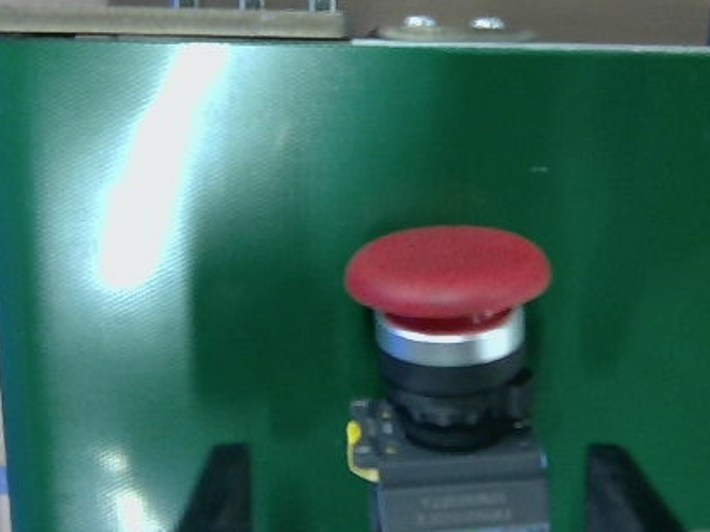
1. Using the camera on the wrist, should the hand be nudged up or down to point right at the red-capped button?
In the camera picture, the vertical way to aim at the red-capped button is up.
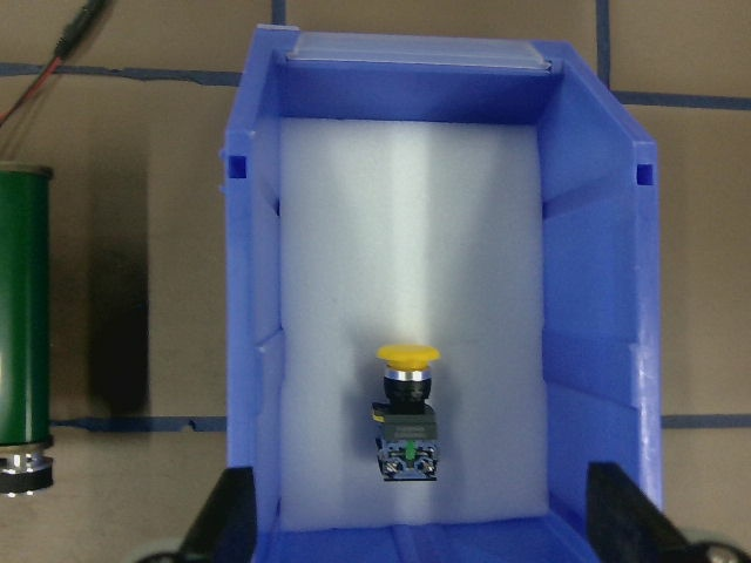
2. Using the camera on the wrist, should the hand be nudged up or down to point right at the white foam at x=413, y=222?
In the camera picture, the vertical way to aim at the white foam is up.
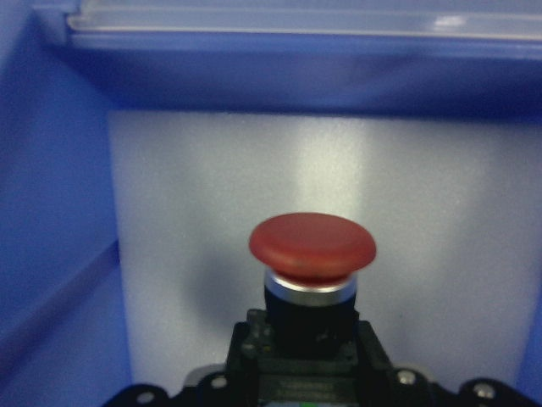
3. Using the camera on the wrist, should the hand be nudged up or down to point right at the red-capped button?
In the camera picture, the vertical way to aim at the red-capped button is up.
